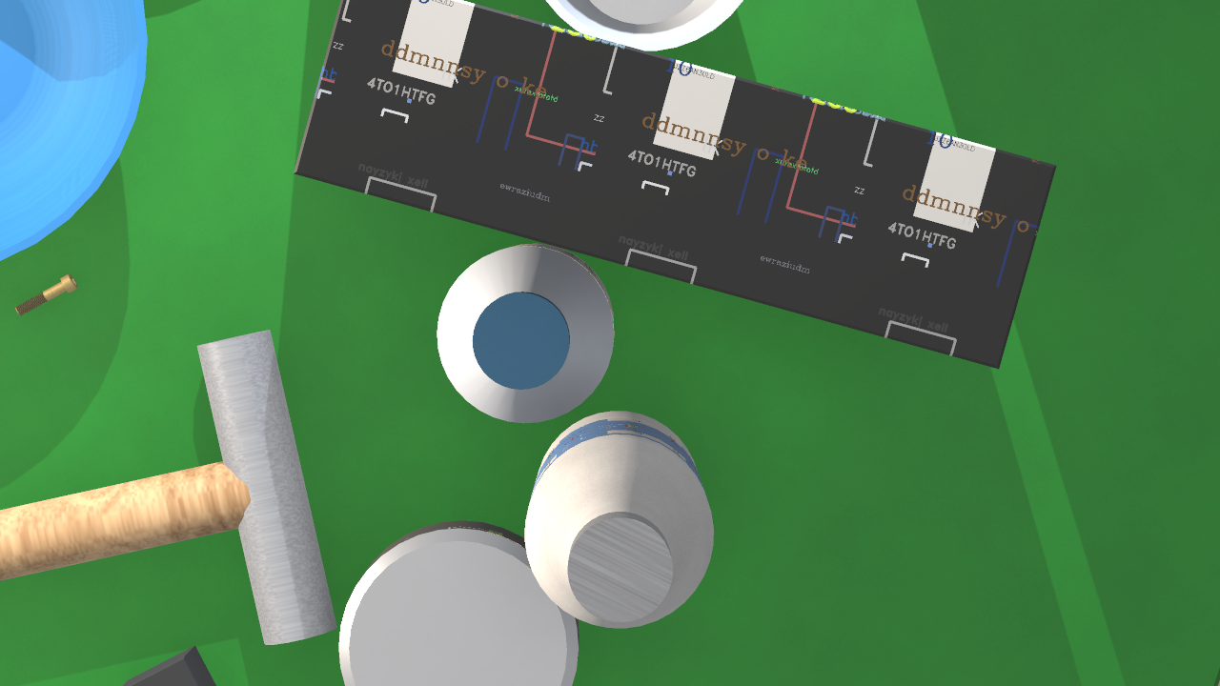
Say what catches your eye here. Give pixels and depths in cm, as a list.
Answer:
- bottle [526,332]: 89.4 cm

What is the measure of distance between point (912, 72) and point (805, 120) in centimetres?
28.9

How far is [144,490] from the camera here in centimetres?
103.2

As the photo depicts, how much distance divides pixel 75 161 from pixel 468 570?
7.90 inches

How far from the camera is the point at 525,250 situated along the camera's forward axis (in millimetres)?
939

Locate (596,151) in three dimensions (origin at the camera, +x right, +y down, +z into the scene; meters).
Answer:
(-0.004, -0.051, 0.767)

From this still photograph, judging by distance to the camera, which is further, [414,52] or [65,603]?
[65,603]

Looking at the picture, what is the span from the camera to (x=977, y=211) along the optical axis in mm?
768

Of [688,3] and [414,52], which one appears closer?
[414,52]

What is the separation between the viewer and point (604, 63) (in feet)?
2.513

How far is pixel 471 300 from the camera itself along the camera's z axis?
3.035ft

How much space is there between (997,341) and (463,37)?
0.163 metres

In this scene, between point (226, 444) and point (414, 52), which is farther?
point (226, 444)

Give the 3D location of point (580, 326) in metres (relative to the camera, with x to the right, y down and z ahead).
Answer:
(-0.009, -0.005, 0.922)

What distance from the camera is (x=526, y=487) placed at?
1.054 meters

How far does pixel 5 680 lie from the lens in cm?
105.7

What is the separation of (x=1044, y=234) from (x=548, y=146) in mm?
332

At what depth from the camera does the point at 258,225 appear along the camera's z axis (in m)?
1.050
